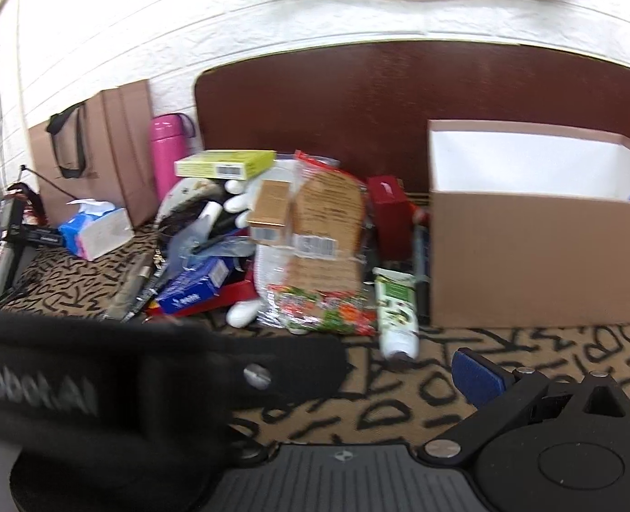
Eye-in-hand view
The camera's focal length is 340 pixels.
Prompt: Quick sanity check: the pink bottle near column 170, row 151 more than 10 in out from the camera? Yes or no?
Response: Yes

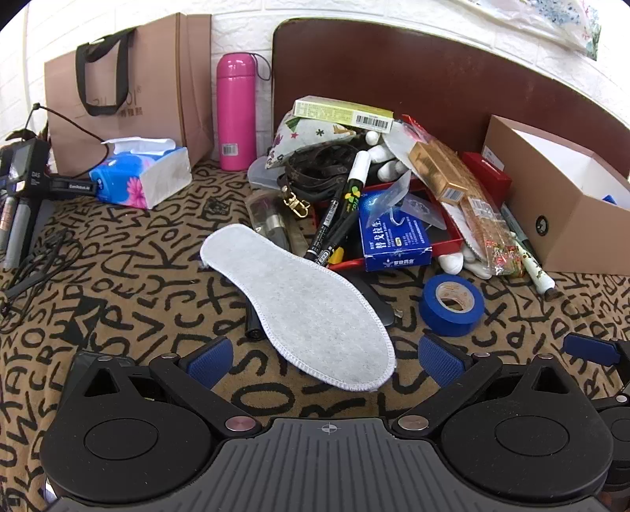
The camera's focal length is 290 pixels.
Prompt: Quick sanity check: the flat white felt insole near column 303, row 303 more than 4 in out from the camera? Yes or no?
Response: Yes

